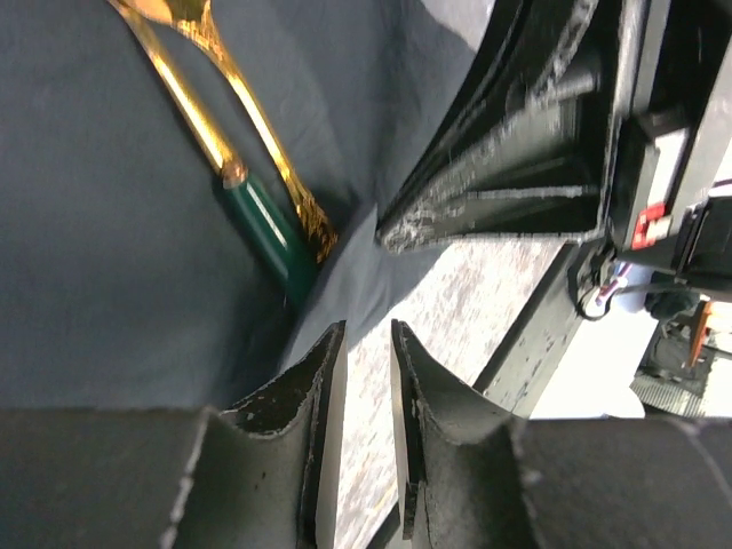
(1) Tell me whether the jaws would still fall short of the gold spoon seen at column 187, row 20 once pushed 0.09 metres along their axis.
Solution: nope
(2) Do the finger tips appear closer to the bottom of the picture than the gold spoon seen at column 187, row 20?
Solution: yep
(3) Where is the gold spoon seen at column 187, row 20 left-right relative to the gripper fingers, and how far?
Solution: 0.045 metres to the left
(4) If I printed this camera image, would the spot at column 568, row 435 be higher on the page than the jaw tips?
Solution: nope
